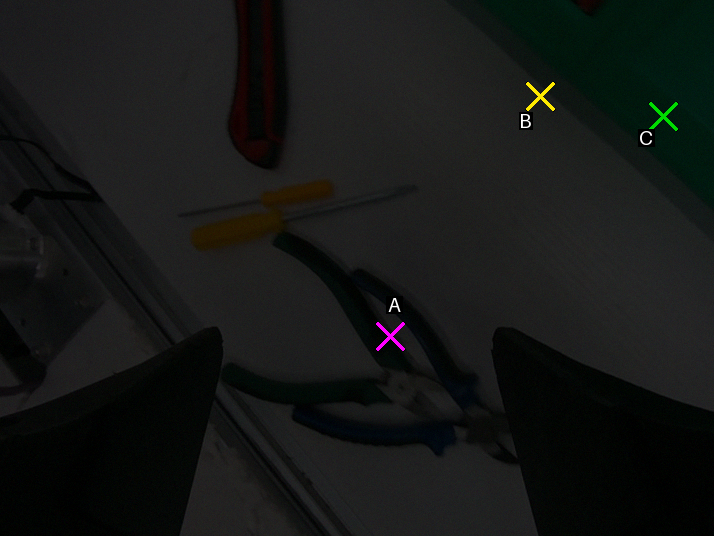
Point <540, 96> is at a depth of two hundred sixty-eight millimetres.
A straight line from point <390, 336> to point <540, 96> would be one hundred seventy-three millimetres long.
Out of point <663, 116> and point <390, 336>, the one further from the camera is point <390, 336>.
